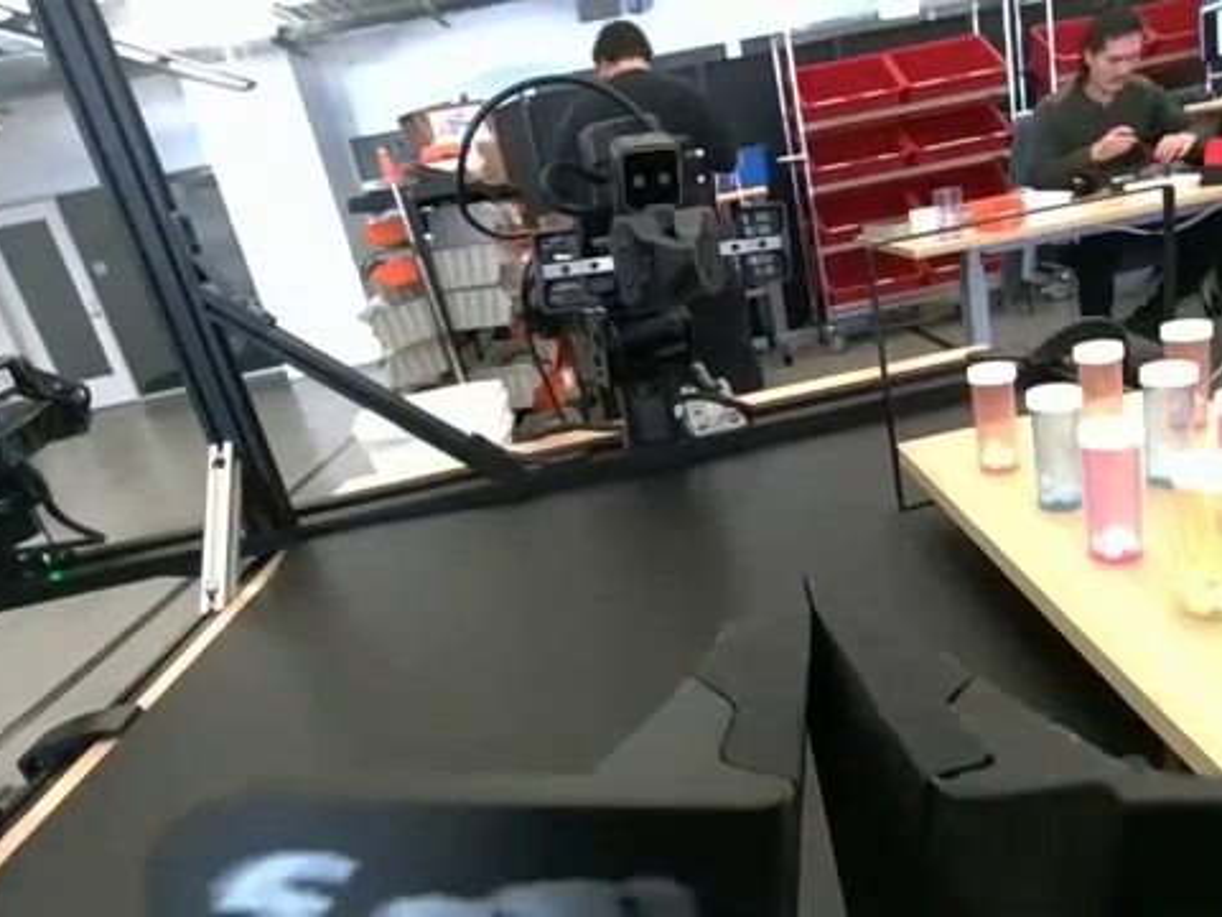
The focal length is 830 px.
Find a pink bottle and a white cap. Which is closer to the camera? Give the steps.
Pink bottle: pixel (1108, 436), depth ≈ 35.3 cm
White cap: pixel (1057, 396), depth ≈ 43.9 cm
Compare the depths: 35.3 < 43.9
Closer: pink bottle
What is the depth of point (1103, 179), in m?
2.732
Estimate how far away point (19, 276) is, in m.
4.132
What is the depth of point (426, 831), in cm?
3.5
